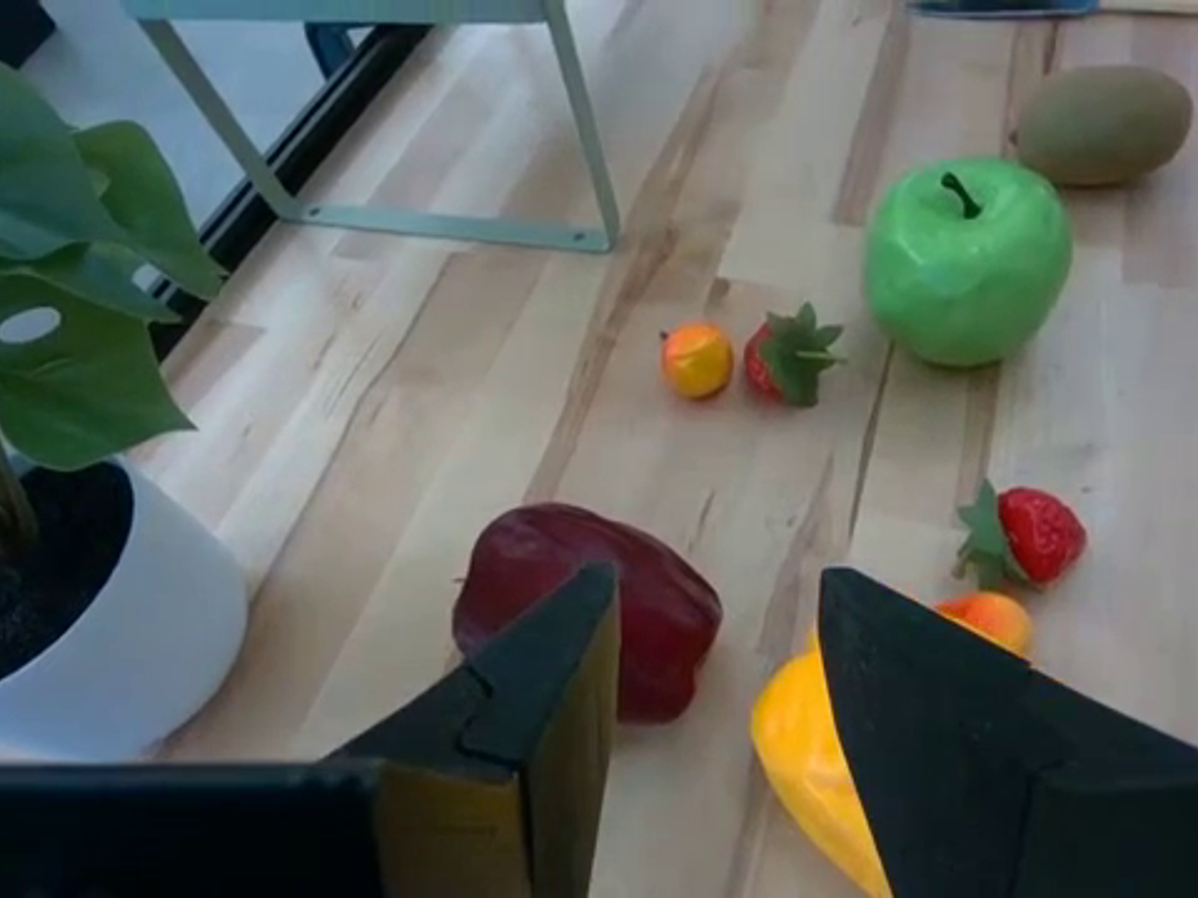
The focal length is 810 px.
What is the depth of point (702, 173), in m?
0.429
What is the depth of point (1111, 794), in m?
0.050
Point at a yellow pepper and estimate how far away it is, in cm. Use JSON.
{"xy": [792, 719], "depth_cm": 21.0}
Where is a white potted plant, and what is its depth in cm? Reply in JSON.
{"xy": [43, 607], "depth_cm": 25.2}
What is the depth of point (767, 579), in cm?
29.4
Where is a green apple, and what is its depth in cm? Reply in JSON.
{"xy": [969, 235], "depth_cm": 28.5}
